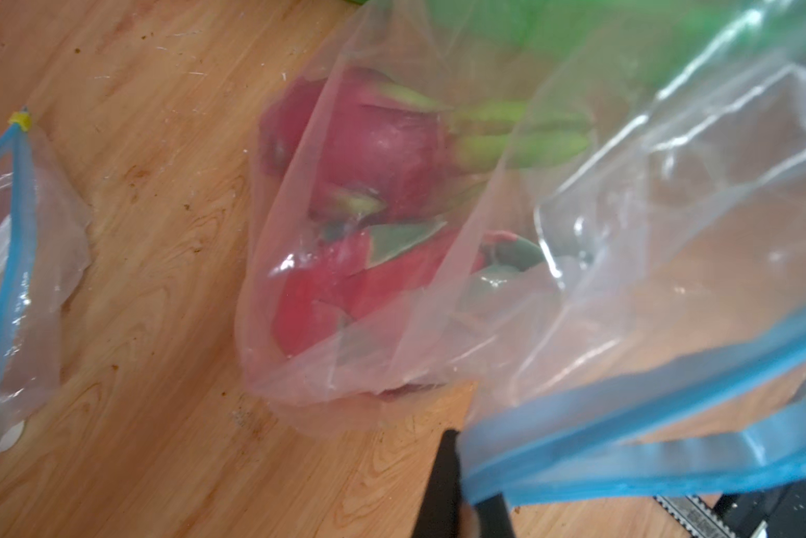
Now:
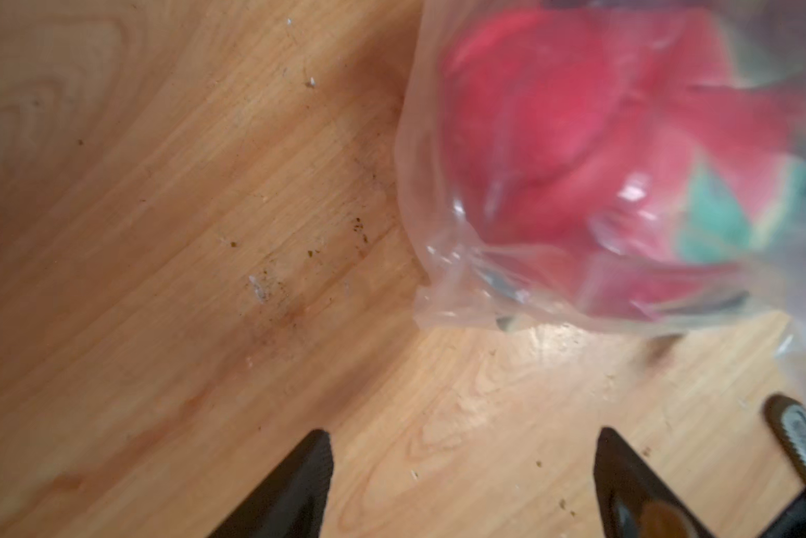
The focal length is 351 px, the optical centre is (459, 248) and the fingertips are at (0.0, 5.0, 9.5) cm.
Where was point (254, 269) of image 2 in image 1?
[235, 407]
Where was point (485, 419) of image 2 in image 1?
[383, 492]
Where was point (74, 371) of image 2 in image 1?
[154, 482]
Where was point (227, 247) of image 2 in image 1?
[220, 396]
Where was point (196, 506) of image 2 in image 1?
out of view
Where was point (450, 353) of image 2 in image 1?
[352, 444]
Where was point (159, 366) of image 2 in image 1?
[192, 474]
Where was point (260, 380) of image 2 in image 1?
[243, 478]
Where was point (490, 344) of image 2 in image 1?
[378, 434]
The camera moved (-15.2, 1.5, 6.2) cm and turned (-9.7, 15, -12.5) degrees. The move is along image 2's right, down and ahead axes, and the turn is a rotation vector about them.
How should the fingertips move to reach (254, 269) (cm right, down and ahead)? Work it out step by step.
Same point in image 1: (235, 407)
Lens distortion: small
With the camera's turn undone = (235, 407) rotated by (9.7, -15, 12.5) degrees = (64, 298)
Shift in x = 64 − 254 = -190 px
Pixels from centre = 64 − 459 = -395 px
Depth = (focal length × move right − pixels from centre × move ahead) / shift = (351 × (-15.2) − (-395) × 6.2) / (-190) = (-5335.2 − (-2449)) / (-190) = -2886.2 / (-190) = 15.2 cm
Right of the camera = (x − centre x) × depth / focal length = (254 − 459) × 15.2 / 351 = -8.9 cm
Down from the camera = (y − centre y) × depth / focal length = (269 − 248) × 15.2 / 351 = 0.9 cm
From the fingertips = (right, down, depth) − fingertips = (-8.9, 0.9, 15.2) − (0.0, 5.0, 9.5) = (-8.9, -4.1, 5.7) cm
Between the fingers? no
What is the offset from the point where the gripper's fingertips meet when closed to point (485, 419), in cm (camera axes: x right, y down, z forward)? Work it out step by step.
Same point in image 1: (383, 492)
Lens distortion: small
With the camera's turn undone = (383, 492) rotated by (9.7, -15, 12.5) degrees = (244, 402)
Shift in x = 244 − 485 = -241 px
Pixels from centre = 244 − 459 = -215 px
Depth = (focal length × move right − pixels from centre × move ahead) / shift = (351 × (-15.2) − (-215) × 6.2) / (-241) = (-5335.2 − (-1333)) / (-241) = -4002.2 / (-241) = 16.6 cm
Right of the camera ≈ 1.2 cm
Down from the camera ≈ 7.6 cm
From the fingertips = (right, down, depth) − fingertips = (1.2, 7.6, 16.6) − (0.0, 5.0, 9.5) = (1.2, 2.6, 7.1) cm
Between the fingers? no
